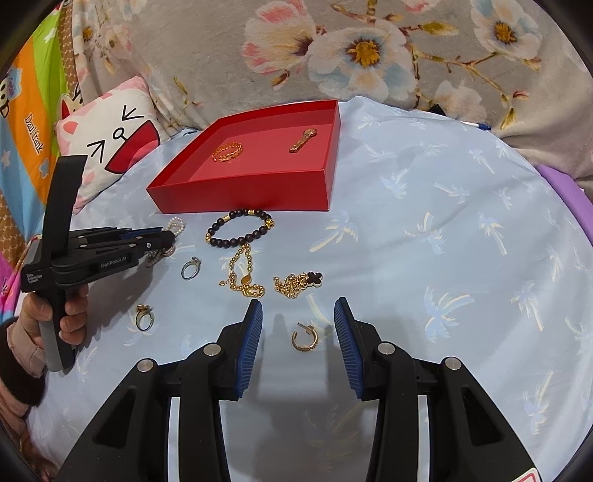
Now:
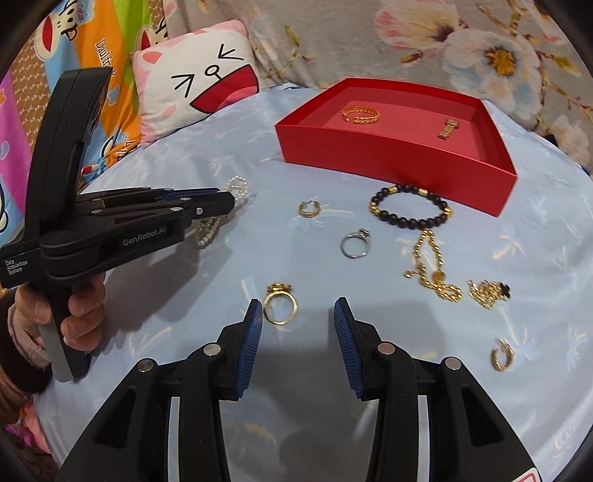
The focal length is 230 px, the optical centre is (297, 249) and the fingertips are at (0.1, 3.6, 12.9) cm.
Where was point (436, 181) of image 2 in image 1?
[268, 198]
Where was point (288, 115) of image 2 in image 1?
[158, 175]
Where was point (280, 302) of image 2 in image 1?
[145, 317]
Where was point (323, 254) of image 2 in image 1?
[171, 280]
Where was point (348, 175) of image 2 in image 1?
[202, 214]
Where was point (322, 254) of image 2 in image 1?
[171, 280]
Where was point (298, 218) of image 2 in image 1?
[161, 259]
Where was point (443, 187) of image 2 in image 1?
[274, 201]
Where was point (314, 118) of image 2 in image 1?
[184, 170]
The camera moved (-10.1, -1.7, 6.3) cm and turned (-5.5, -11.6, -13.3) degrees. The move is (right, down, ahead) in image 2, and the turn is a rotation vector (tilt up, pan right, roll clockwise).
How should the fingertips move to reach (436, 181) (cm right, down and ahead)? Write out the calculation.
Match in image 1: (268, 198)
Lens distortion: too large to triangulate
Depth by eye ≈ 17.0 cm
Right of the camera ≈ 12.3 cm
Down from the camera ≈ -6.1 cm
Offset = (right, down, depth) - fingertips = (12.3, -6.1, 17.0) - (0.1, 3.6, 12.9) = (12.2, -9.7, 4.1) cm
If I closed now, would that point be between the fingertips? no
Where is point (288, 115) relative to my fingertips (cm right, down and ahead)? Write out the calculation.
Match in image 1: (158, 175)
Lens distortion: too large to triangulate
Depth by eye ≈ 22.8 cm
Right of the camera ≈ -1.0 cm
Down from the camera ≈ -15.1 cm
Offset = (right, down, depth) - fingertips = (-1.0, -15.1, 22.8) - (0.1, 3.6, 12.9) = (-1.1, -18.7, 9.9) cm
If I closed now, would that point be between the fingertips? no
